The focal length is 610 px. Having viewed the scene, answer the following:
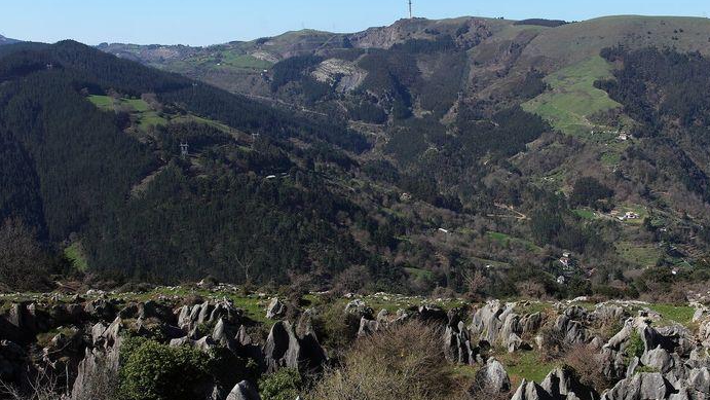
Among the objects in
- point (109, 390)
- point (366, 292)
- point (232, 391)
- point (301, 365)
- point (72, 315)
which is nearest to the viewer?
point (232, 391)

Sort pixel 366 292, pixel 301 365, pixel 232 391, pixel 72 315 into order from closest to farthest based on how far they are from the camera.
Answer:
pixel 232 391
pixel 301 365
pixel 72 315
pixel 366 292

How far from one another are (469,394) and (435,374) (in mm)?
3987

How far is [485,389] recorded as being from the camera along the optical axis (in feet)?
79.7

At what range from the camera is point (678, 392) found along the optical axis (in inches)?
731

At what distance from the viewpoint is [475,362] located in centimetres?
3054

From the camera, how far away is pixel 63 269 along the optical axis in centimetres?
6625

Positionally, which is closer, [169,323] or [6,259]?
[169,323]

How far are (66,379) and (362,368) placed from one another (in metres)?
12.5

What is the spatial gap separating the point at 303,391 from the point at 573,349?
12.8 m

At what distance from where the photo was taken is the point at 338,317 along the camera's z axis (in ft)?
119

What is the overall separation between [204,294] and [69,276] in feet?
73.7

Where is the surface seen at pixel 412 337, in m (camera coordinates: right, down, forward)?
(3.11, 7.23, 31.49)

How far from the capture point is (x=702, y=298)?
42.9 m

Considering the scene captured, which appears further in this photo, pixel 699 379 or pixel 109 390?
pixel 109 390

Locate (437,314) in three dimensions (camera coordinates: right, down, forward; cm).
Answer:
(521, 713, 3724)

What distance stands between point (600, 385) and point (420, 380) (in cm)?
782

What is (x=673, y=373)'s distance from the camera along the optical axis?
69.9 ft

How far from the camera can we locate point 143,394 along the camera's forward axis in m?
22.7

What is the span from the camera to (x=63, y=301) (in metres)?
38.8

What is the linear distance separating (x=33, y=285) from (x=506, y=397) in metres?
40.2

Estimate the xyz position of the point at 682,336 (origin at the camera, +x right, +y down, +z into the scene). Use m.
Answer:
(16.20, 6.81, 27.79)

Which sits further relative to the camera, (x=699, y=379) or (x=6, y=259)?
(x=6, y=259)
